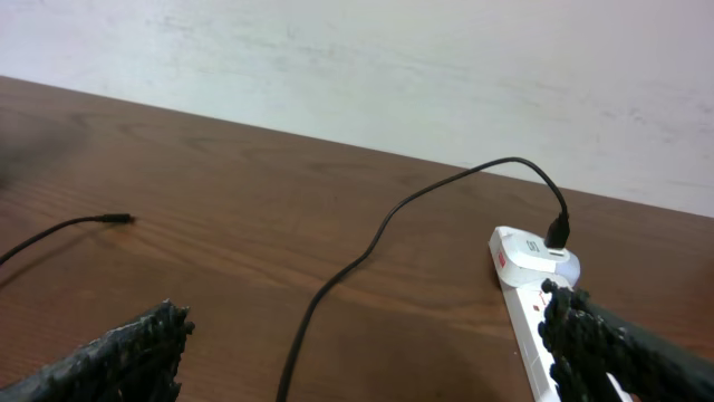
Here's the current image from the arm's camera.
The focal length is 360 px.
**Camera-to-spot at <163, 27> range? (Unit: cm)**
57.6

**What's the camera depth reading for the spot at <161, 77>? (Unit: cm)**
61.8

**depth from camera for the spot at <635, 266>
(Unit: cm)**
43.2

**Depth to the spot at <306, 164>, please. (Unit: cm)**
54.0

**Report the depth value at the spot at <133, 340>. (Unit: cm)**
7.5

**The spot at <366, 37>: more than 100 centimetres from the lens or not?**
nope

**How far is the spot at <161, 77> away from the spot at <306, 164>? (Unit: cm)**
31.4

**How far is the spot at <702, 193> from where the picture was taken? (Unit: cm)**
57.4

